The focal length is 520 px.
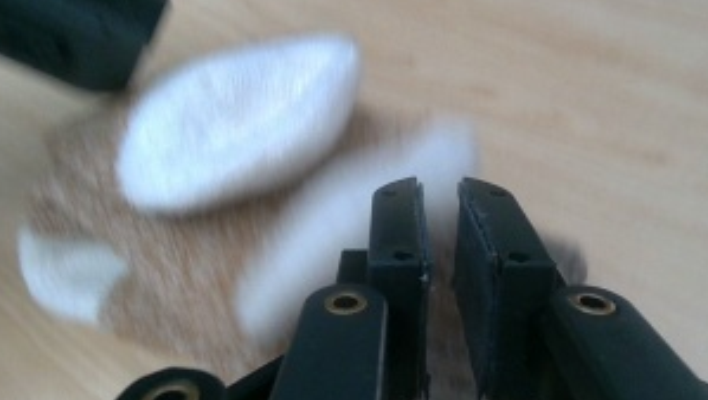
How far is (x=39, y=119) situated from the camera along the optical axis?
0.923ft

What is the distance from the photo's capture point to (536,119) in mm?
246

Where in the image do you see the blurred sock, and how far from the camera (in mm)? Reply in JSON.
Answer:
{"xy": [230, 140], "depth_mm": 129}

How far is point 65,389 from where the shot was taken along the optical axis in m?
0.19

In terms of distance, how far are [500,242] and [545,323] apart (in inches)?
0.55

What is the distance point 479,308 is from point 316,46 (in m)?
0.11

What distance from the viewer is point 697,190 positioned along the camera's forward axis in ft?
0.69

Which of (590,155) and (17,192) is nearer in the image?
(590,155)

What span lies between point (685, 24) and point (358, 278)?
0.30 m

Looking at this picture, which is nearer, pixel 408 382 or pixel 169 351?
pixel 408 382

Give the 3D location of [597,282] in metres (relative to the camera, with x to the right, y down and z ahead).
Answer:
(0.092, 0.031, 0.188)

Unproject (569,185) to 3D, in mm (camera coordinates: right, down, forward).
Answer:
(94, -6, 218)

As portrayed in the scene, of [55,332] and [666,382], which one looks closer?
[666,382]

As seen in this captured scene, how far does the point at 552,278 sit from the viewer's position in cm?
7.1

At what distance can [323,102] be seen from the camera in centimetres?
13.7

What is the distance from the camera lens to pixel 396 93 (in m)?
0.27

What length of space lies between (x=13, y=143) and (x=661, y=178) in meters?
0.31

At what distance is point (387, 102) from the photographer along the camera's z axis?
26.3 cm
